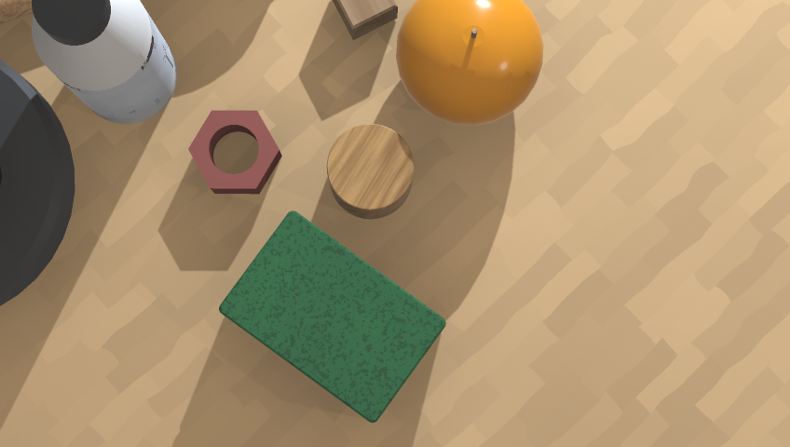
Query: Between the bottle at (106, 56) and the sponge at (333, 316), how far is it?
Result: 0.162 meters
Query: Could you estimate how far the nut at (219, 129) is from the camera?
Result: 0.726 meters
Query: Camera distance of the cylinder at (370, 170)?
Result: 0.704 meters
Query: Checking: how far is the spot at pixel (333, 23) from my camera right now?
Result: 0.752 meters
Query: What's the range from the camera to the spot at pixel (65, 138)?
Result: 0.735 meters
